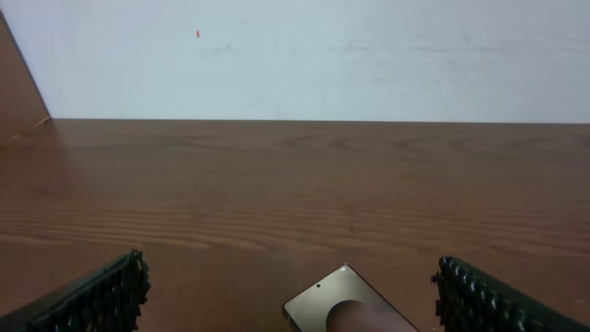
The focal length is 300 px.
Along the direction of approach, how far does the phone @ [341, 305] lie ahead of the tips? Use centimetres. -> 10.5
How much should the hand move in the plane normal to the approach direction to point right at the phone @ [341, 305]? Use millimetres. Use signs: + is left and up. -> (-38, -146)
